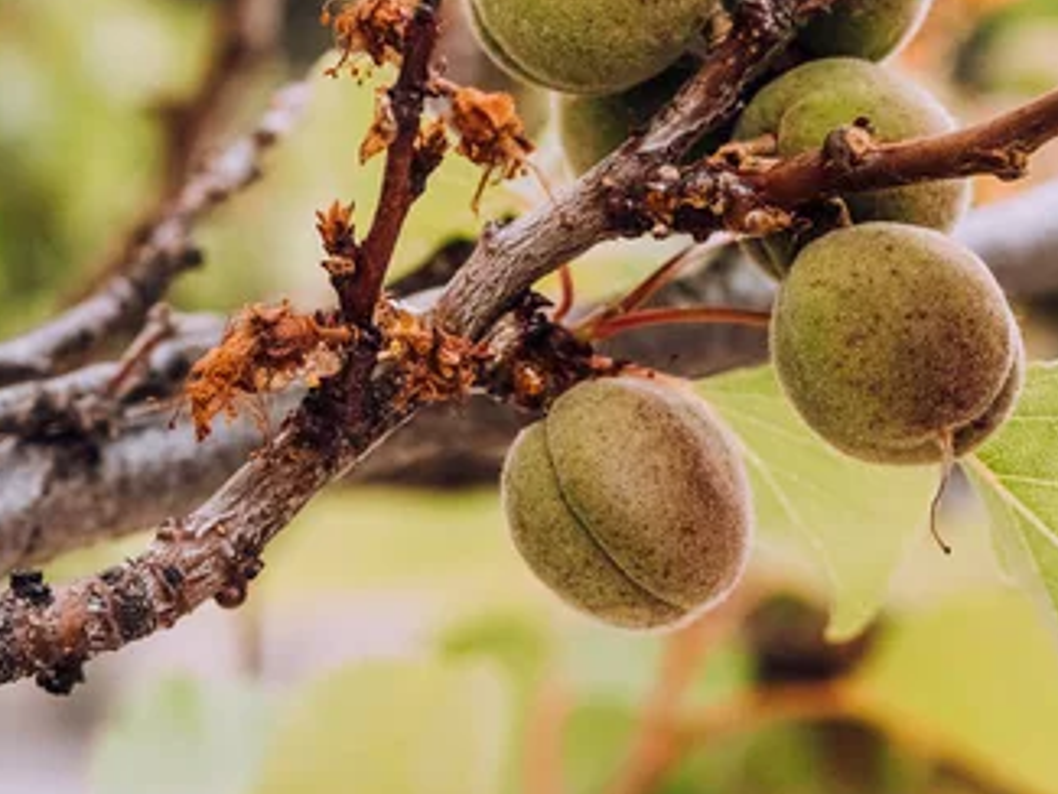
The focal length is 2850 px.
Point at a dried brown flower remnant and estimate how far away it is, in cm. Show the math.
Position in the image: (262, 359)
Endpoints: (190, 398), (349, 327)
Apparent span = √((349 - 190)² + (398 - 327)²) = 174 px
Physical span ≈ 1.8 cm
Distance = focal length · physical span / apparent span = 2850 · 1.8 / 174 = 29.5 cm
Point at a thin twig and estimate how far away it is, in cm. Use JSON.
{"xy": [411, 82], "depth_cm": 27.2}
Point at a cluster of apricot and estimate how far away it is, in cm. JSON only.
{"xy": [848, 278], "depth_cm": 29.0}
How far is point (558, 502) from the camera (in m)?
0.302
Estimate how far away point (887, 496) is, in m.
0.356
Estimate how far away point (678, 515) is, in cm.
30.2
